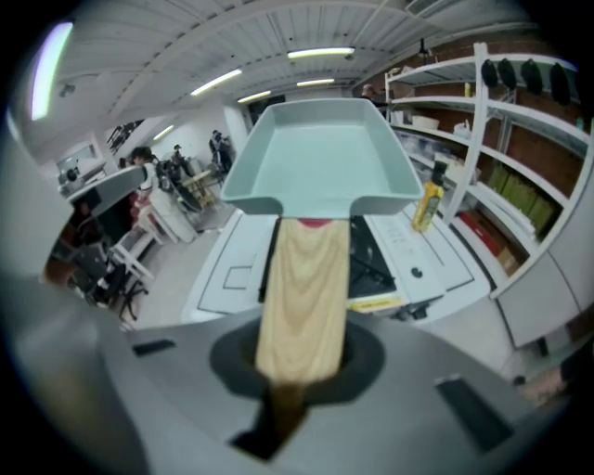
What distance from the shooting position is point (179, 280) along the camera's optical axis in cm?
140.0

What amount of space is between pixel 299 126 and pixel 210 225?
2491 mm

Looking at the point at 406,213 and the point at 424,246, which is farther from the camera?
the point at 406,213

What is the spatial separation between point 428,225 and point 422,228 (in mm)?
19

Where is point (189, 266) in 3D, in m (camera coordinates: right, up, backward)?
(-1.489, -0.438, -1.542)

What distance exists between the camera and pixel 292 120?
0.523 feet

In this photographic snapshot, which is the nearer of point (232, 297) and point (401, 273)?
point (401, 273)

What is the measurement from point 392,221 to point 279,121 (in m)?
0.289

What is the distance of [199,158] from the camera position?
455.1 cm

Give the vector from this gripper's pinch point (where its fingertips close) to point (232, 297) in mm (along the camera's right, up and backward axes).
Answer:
(-160, -100, -193)

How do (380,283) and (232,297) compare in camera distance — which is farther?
(232,297)

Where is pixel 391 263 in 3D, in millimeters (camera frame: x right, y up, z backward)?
(150, -49, -209)

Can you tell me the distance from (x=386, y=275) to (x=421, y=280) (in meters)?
0.073

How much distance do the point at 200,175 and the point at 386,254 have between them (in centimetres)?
304.0

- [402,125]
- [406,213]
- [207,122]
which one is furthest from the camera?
[207,122]

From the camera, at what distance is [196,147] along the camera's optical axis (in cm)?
425.2

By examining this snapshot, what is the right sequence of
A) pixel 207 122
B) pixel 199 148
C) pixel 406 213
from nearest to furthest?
pixel 406 213 → pixel 207 122 → pixel 199 148

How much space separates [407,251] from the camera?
21.7cm

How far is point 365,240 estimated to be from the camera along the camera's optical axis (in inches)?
10.00

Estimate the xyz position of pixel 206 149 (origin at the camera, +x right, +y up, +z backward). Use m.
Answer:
(-3.723, 3.289, -4.350)

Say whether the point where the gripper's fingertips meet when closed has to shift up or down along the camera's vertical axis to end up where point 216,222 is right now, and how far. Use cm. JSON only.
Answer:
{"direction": "up", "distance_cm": 25.2}

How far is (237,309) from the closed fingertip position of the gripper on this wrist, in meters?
0.249

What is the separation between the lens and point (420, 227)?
13.21 inches

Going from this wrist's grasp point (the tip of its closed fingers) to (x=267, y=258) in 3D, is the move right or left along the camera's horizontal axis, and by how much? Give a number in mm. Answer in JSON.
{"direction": "left", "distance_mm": 59}

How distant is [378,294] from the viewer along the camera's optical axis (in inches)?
7.04

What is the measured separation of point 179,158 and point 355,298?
6.693 m

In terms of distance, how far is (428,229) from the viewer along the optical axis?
1.126 ft
